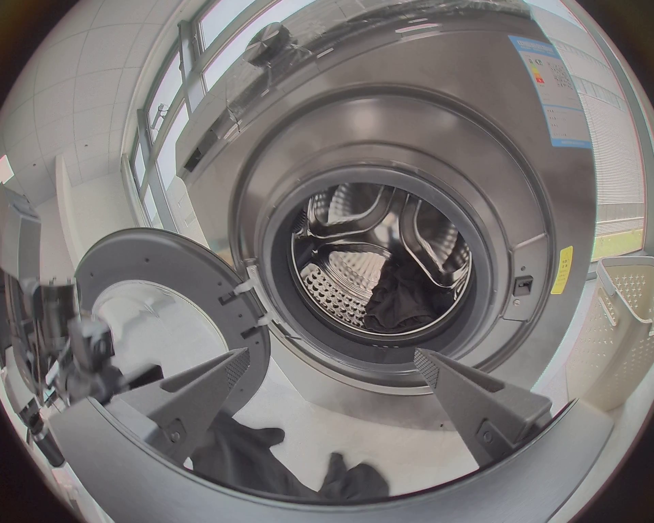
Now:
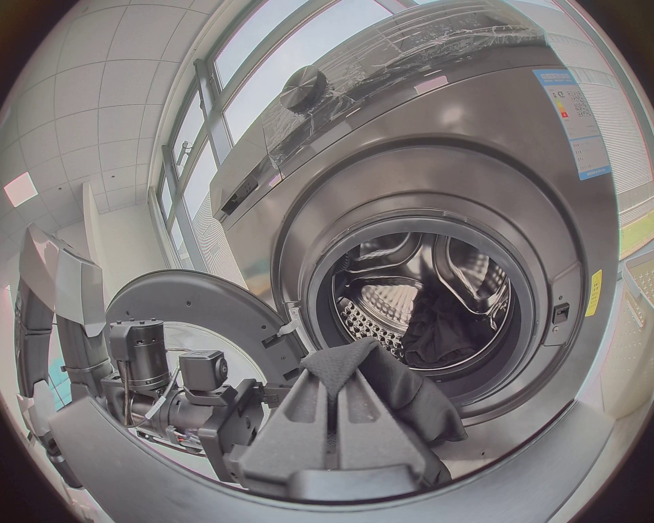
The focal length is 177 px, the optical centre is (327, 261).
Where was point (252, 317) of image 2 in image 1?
[208, 273]
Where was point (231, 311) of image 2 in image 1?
[188, 267]
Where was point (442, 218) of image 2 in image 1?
[391, 168]
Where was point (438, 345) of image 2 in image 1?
[397, 312]
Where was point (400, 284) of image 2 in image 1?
[369, 251]
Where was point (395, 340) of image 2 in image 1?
[360, 307]
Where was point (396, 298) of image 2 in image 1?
[364, 267]
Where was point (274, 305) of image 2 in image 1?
[231, 263]
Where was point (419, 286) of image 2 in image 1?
[387, 255]
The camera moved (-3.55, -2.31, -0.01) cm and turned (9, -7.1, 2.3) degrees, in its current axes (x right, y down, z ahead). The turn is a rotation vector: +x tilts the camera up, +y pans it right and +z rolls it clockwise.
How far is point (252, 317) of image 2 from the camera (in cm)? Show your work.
In image 1: (208, 273)
Lens distortion: too large to triangulate
Depth by eye ~ 26.6 cm
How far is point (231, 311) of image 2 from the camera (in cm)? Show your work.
In image 1: (188, 267)
Lens distortion: too large to triangulate
Depth by eye ~ 25.6 cm
